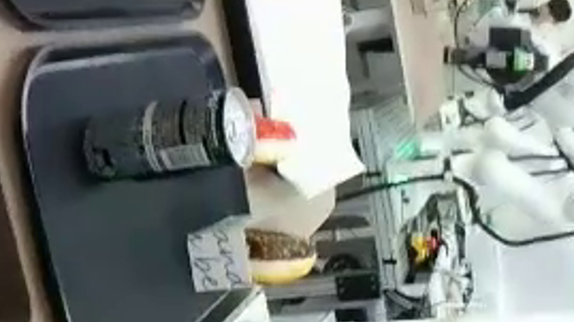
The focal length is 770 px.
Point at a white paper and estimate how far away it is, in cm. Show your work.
Location: (220, 263)
Opposite edges: (218, 223), (220, 291)
Size in the image = √((220 − 218)² + (291 − 223)²) = 68 px
Actual size ≈ 6.0 cm
Depth = focal length × actual size ÷ size in the image = 770 × 6.0 ÷ 68 = 67.9 cm
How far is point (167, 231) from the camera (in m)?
0.63
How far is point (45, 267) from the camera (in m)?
0.46
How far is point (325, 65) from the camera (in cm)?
105.6
